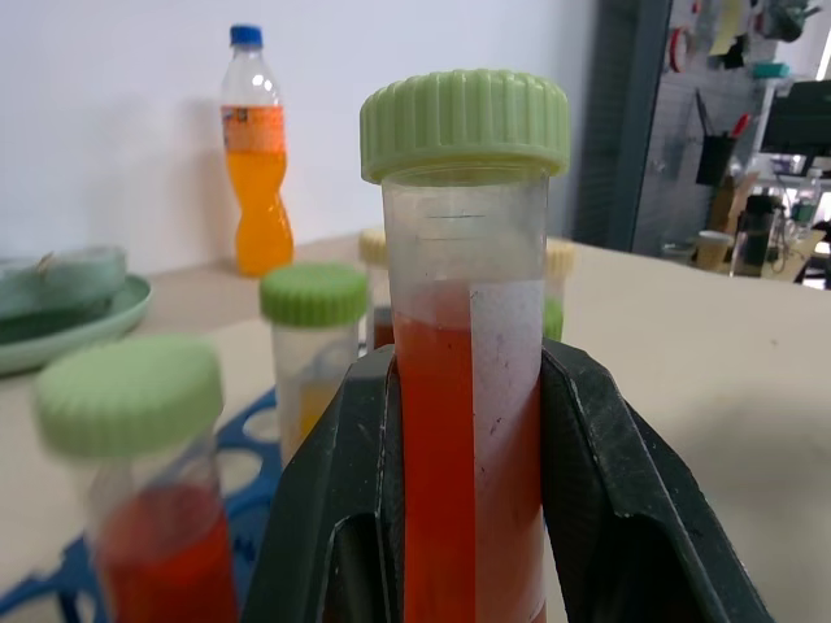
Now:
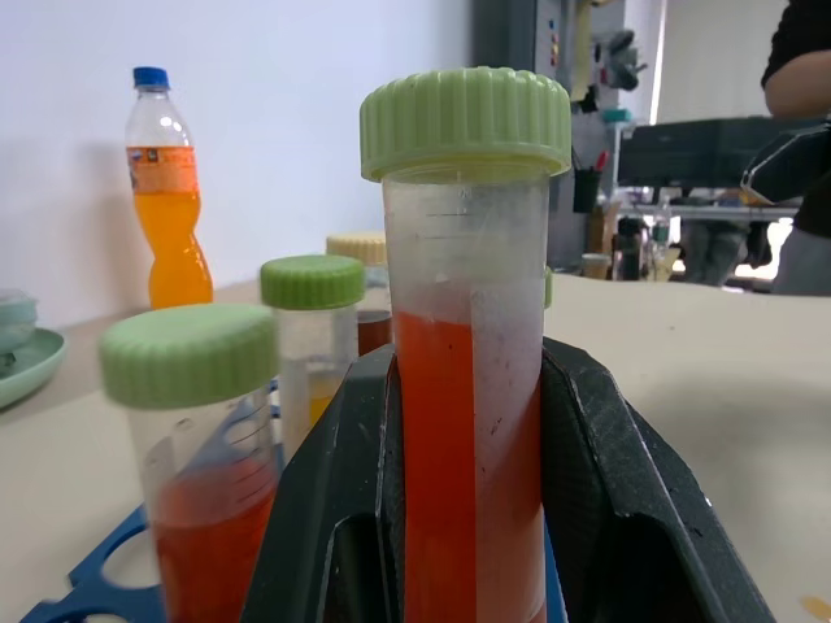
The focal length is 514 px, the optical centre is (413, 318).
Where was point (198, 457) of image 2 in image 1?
[134, 496]
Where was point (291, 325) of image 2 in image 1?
[289, 340]
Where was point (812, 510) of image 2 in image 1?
out of view
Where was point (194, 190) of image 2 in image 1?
[280, 150]
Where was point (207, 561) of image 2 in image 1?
[148, 585]
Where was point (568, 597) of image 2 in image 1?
on the gripper
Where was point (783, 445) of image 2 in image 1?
out of view
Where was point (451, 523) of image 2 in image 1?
on the gripper
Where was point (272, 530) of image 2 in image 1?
on the gripper
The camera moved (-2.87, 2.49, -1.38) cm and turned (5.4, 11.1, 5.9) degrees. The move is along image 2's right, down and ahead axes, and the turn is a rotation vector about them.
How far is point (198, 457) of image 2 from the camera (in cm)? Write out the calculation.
Same point in image 1: (134, 496)
Lens distortion: small
Without the rotation = (134, 496) rotated by (-5.4, -11.1, -5.9) degrees = (-2, 621)
Parallax in x = -2 - 198 = -200 px
Pixels from centre = -2 - 413 = -415 px
Depth = (focal length * move right - pixels from centre * move ahead) / parallax = (514 * (-2.87) - (-415) * (-1.38)) / (-200) = (-1475.18 - 572.7) / (-200) = -2047.88 / (-200) = 10.2 cm
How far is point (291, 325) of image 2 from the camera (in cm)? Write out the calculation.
Same point in image 1: (289, 340)
Lens distortion: small
Without the rotation = (289, 340) rotated by (-5.4, -11.1, -5.9) degrees = (181, 411)
Parallax in x = 181 - 291 = -110 px
Pixels from centre = 181 - 413 = -232 px
Depth = (focal length * move right - pixels from centre * move ahead) / parallax = (514 * (-2.87) - (-232) * (-1.38)) / (-110) = (-1475.18 - 320.16) / (-110) = -1795.34 / (-110) = 16.3 cm
